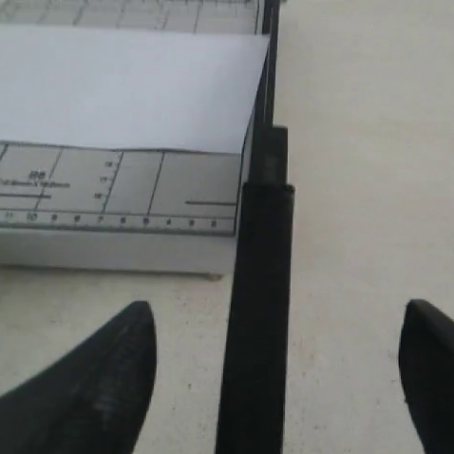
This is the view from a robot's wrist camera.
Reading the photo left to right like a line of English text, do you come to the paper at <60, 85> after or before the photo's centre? before
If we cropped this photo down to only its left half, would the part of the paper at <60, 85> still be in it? yes
